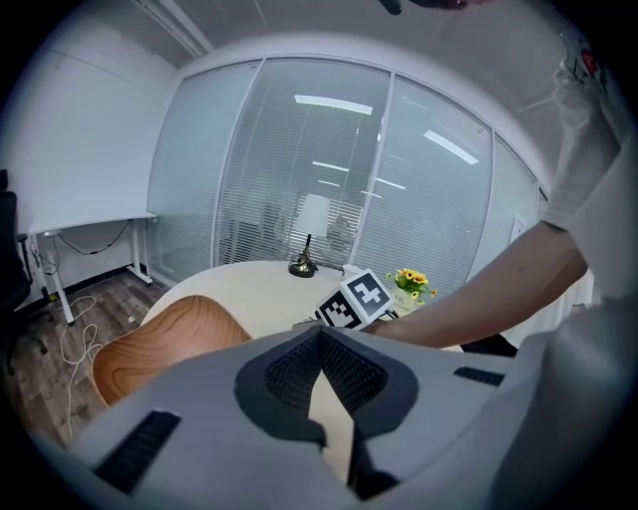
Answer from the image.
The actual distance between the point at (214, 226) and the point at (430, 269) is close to 1.718 m.
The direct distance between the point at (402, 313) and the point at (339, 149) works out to 1.024 m.
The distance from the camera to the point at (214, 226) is 1.043 m.
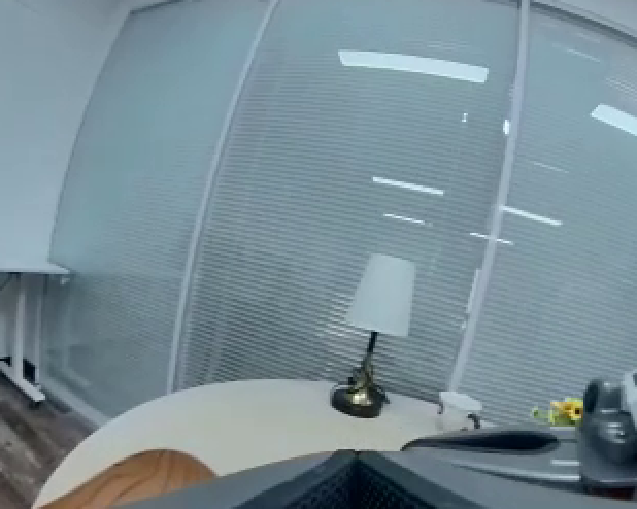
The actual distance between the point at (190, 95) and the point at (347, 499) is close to 1.626 m.
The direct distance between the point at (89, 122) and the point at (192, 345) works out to 1.412 m.
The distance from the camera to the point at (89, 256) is 1.419 m.
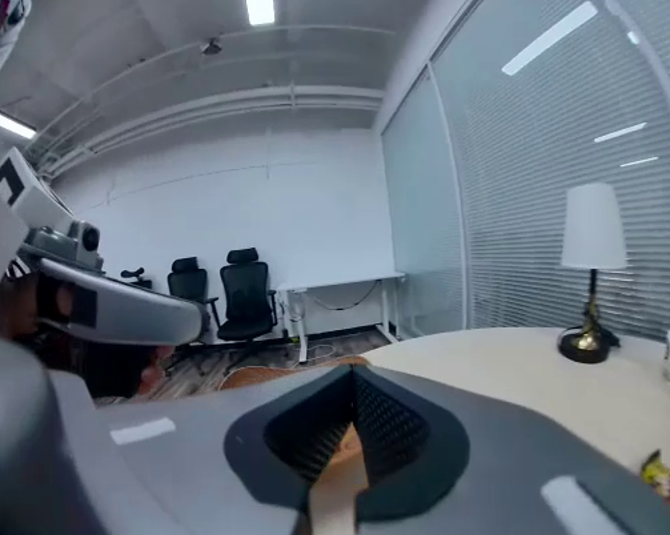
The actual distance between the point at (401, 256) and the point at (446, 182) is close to 0.922 m.
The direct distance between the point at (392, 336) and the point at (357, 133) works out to 2.421 m.
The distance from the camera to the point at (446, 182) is 1.111 m.
